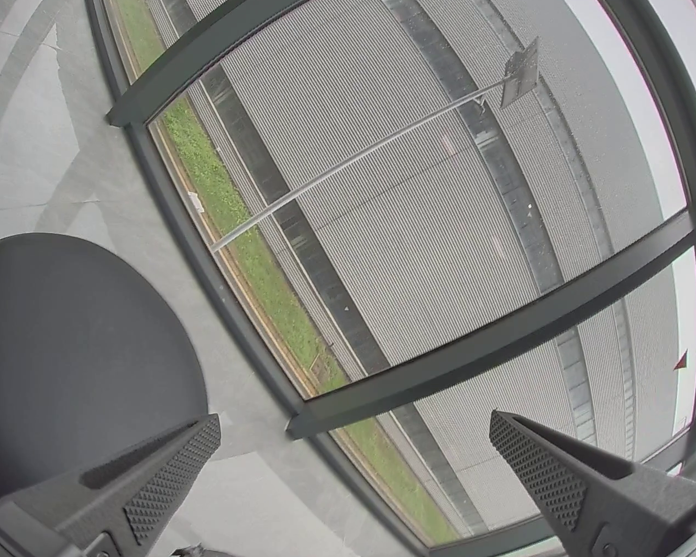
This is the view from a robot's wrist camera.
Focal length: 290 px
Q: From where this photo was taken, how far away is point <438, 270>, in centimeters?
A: It's roughly 97.2 cm from the lens.
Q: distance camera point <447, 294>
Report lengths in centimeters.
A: About 99.1 cm.
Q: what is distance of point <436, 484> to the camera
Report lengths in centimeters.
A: The camera is 124.9 cm from point <436, 484>.
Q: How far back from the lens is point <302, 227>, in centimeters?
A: 101.5 cm.
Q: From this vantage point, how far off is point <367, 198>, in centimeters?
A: Close to 94.7 cm.
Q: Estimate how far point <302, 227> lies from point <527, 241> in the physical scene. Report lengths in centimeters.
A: My estimate is 80.4 cm.
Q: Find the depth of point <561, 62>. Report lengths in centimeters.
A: That's 66.6 cm.
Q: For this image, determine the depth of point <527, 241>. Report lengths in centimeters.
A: Point <527, 241> sits about 88.8 cm away.
